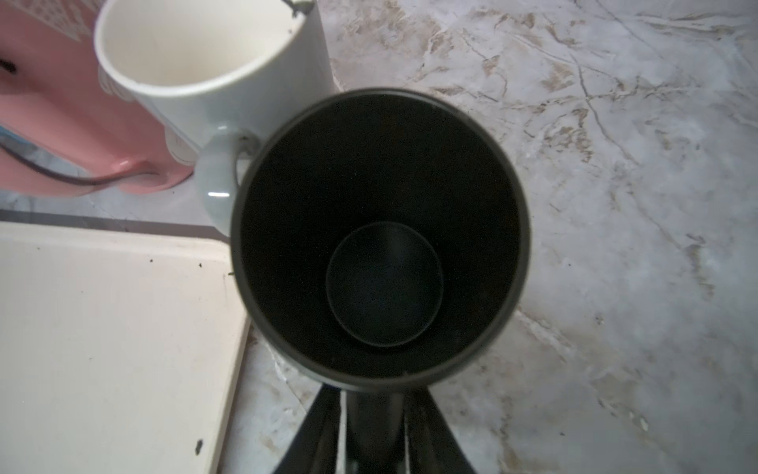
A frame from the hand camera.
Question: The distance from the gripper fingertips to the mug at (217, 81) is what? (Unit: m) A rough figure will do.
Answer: approximately 0.11 m

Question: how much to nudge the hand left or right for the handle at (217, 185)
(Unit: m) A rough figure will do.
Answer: left: 0.05 m

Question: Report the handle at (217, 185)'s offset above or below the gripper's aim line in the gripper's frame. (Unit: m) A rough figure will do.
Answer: up: 0.06 m

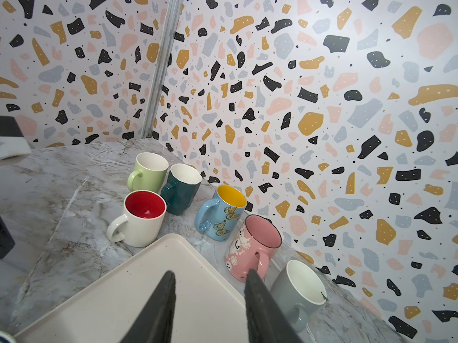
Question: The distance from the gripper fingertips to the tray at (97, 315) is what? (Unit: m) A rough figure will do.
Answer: approximately 0.30 m

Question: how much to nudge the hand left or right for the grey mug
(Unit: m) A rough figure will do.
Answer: right: 0.15 m

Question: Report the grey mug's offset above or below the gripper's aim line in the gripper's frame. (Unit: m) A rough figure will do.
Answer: down: 0.24 m

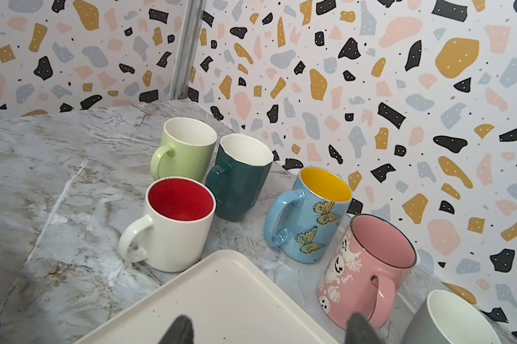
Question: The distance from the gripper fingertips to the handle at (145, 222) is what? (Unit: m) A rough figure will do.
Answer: approximately 0.31 m

